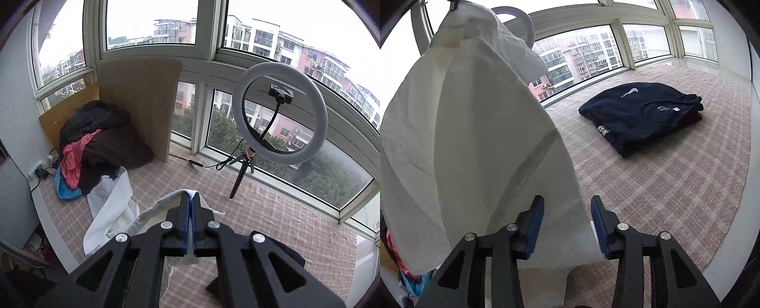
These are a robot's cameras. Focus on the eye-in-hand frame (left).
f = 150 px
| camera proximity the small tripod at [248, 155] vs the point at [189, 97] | the small tripod at [248, 155] |
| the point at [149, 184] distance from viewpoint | 55 cm |
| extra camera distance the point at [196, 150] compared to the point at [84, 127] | 19 cm |
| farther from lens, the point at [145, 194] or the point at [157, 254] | the point at [145, 194] |
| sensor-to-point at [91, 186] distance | 48 cm |
